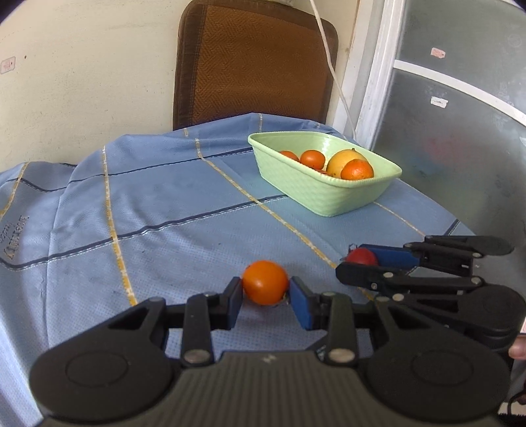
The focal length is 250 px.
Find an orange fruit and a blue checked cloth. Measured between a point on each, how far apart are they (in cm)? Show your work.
Orange fruit: pixel (265, 281), depth ≈ 13.7 cm
Blue checked cloth: pixel (148, 196), depth ≈ 24.8 cm
Offset in the image plane ≈ 14.7 cm
Depth offset = 24.8 - 13.7 = 11.1 cm
Straight-line distance = √(offset in the image plane² + depth offset²) = √(14.7² + 11.1²) = 18.4 cm
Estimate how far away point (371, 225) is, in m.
0.266
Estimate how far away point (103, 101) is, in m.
0.294
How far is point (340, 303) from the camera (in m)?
0.089
